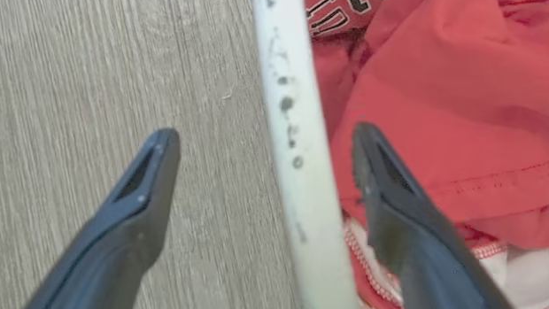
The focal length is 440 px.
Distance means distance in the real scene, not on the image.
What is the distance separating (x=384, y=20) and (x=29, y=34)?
0.646 ft

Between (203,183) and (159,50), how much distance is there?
81mm

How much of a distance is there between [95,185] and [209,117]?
2.85 inches

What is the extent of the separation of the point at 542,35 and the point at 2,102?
0.931ft

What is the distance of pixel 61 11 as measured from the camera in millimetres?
240

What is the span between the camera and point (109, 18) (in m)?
0.242

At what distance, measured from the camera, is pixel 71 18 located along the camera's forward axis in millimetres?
240

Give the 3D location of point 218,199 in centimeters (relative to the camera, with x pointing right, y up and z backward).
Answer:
(-3.2, -2.4, -25.2)

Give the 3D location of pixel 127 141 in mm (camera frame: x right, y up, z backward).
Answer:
(-83, 8, -245)

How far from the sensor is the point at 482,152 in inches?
7.53

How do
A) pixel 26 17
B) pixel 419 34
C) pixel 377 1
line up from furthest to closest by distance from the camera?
pixel 26 17 > pixel 377 1 > pixel 419 34

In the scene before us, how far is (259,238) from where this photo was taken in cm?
25.5

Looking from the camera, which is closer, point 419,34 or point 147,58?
point 419,34

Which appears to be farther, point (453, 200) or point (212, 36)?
point (212, 36)

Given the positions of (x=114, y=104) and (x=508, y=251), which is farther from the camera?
(x=114, y=104)

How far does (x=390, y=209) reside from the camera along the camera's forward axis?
0.084 m

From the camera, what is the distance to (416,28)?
0.570 feet

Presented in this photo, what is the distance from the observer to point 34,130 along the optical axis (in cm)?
24.0

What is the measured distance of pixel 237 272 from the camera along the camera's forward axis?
25.5cm

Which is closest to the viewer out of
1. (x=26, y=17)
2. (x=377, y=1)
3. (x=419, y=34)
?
(x=419, y=34)

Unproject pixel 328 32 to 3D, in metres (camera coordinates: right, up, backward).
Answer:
(0.027, 0.061, -0.209)

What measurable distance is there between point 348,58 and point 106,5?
0.476 feet

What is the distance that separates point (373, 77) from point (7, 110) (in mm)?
199
